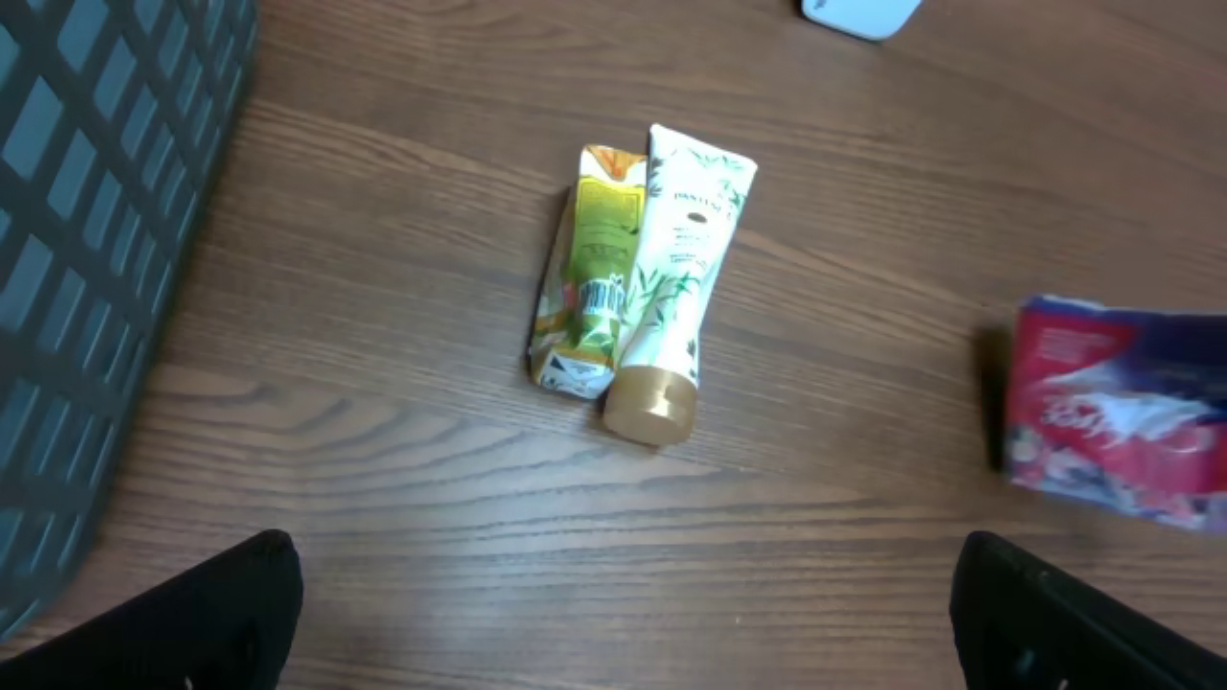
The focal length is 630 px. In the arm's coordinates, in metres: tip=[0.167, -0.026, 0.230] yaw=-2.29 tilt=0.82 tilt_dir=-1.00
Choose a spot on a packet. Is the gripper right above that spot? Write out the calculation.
Packet: pixel (1124, 414)
Where the gripper would land: (473, 556)
Error right in the picture ≈ 0.348 m
Error up in the picture ≈ 0.080 m
Picture right, in the arm's axes = (cos(yaw), sin(yaw)) = (cos(-2.29), sin(-2.29)) = (-0.659, -0.752)
Picture up, in the arm's axes = (-sin(yaw), cos(yaw)) = (0.752, -0.659)
Move = error right · picture right + error up · picture up = 0.348 · (-0.659, -0.752) + 0.080 · (0.752, -0.659) = (-0.169, -0.314) m
New position = tip + move = (0.167, -0.026) + (-0.169, -0.314) = (-0.002, -0.340) m
Distance to move = √((-0.169)² + (-0.314)²) = 0.357 m
Lined up (within 0.02 m)? 0.357 ≥ 0.02, so no
